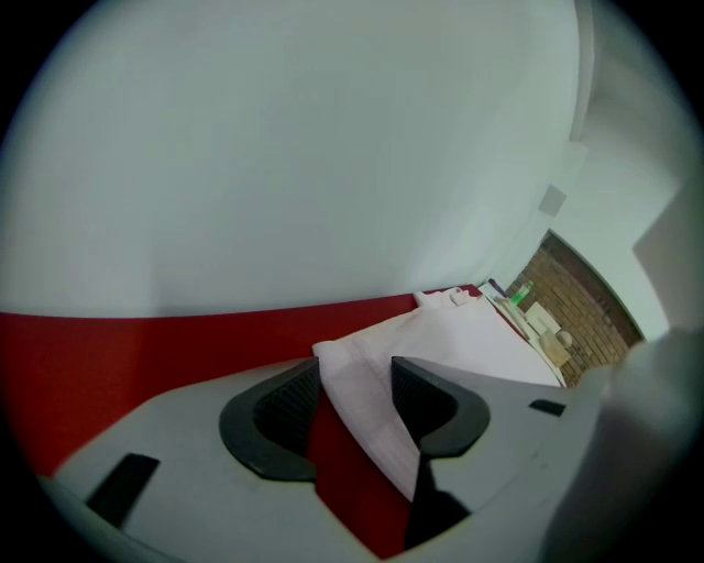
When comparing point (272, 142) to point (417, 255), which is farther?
point (417, 255)

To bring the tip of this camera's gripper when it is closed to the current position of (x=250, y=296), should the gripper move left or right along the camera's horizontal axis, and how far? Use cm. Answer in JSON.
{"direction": "left", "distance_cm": 8.6}

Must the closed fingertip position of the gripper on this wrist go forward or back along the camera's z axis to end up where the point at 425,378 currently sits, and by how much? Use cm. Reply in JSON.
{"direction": "back", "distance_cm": 4.4}

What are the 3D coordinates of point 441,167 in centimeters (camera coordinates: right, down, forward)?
(7.8, -10.1, 12.4)

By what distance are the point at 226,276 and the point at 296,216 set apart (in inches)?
2.35

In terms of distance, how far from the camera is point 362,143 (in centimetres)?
8.2

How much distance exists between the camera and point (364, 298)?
0.199m

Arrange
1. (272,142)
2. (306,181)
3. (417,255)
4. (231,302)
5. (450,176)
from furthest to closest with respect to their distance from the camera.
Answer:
1. (417,255)
2. (450,176)
3. (231,302)
4. (306,181)
5. (272,142)

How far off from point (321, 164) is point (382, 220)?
2.61 inches

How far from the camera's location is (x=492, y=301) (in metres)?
0.577

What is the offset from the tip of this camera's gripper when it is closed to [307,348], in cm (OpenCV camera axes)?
(-4.5, 0.1, 1.3)

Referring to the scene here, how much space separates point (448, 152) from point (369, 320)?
0.183 meters

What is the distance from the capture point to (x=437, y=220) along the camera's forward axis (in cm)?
17.3

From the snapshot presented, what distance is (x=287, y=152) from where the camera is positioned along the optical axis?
0.222 feet

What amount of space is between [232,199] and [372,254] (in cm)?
11.6

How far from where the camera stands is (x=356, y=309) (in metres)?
0.182

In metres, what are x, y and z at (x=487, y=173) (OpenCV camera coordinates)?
(0.179, -0.143, 0.166)

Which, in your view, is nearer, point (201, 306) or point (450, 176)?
point (201, 306)

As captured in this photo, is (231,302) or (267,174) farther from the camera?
(231,302)

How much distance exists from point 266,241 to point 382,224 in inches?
3.51

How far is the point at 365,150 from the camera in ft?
0.282

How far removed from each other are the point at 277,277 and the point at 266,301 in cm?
2.5

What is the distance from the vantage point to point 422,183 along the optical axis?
12.5cm

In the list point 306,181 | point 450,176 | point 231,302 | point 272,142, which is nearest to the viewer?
point 272,142

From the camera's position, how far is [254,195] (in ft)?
0.239

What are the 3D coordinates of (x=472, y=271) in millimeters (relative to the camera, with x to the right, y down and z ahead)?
(378, -26, 472)

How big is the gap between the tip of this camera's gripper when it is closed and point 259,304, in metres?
0.091
